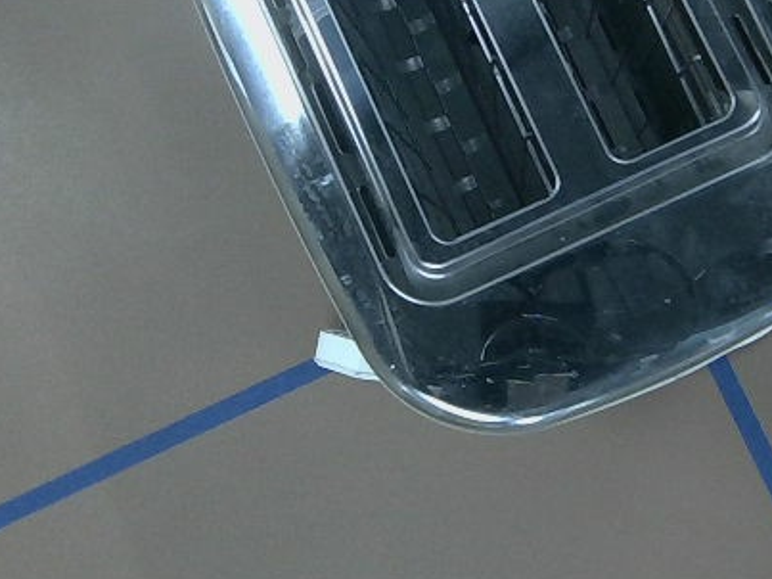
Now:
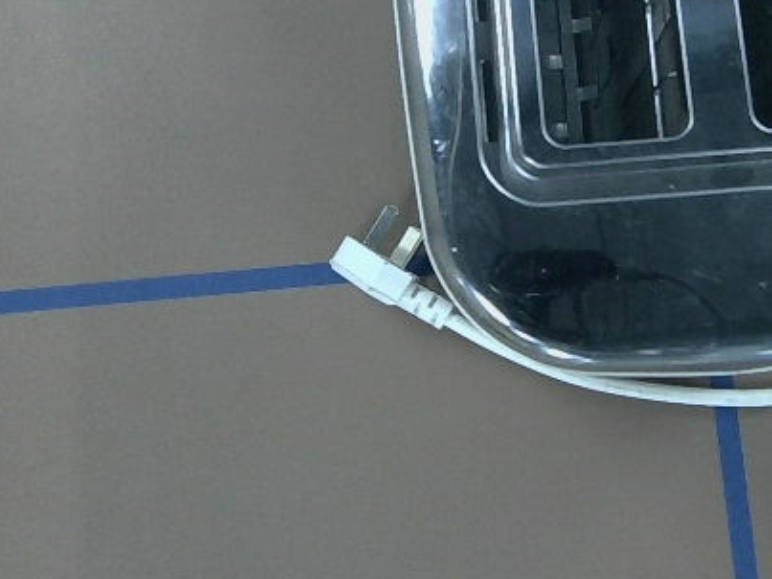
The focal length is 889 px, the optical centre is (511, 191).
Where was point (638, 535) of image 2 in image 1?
[677, 498]
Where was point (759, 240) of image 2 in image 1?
[651, 262]
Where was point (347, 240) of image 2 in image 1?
[323, 335]
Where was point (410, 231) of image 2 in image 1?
hidden
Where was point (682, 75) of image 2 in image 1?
[536, 138]
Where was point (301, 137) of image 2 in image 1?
[249, 251]
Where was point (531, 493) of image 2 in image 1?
[569, 495]
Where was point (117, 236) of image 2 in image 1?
[118, 402]
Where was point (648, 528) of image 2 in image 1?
[683, 488]
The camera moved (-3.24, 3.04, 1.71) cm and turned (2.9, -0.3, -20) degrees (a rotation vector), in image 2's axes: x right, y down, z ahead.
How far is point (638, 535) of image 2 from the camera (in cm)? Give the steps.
Match in image 1: (677, 498)
Lens distortion: small
With the camera's turn undone = (677, 498) rotated by (-2.9, 0.3, 20) degrees = (560, 589)
Disparity in x = 560 - 638 = -78 px
Pixels from centre = 560 - 511 = 49 px
Depth = (focal length * move right - pixels from centre * move ahead) / disparity = (889 * (-3.24) - 49 * 1.71) / (-78) = (-2880.36 - 83.79) / (-78) = -2964.15 / (-78) = 38.0 cm
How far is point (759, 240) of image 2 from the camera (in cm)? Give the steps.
Match in image 1: (651, 262)
Lens distortion: small
With the camera's turn undone = (651, 262) rotated by (-2.9, 0.3, 20) degrees = (616, 352)
Disparity in x = 616 - 759 = -143 px
Pixels from centre = 616 - 511 = 105 px
Depth = (focal length * move right - pixels from centre * move ahead) / disparity = (889 * (-3.24) - 105 * 1.71) / (-143) = (-2880.36 - 179.55) / (-143) = -3059.91 / (-143) = 21.4 cm
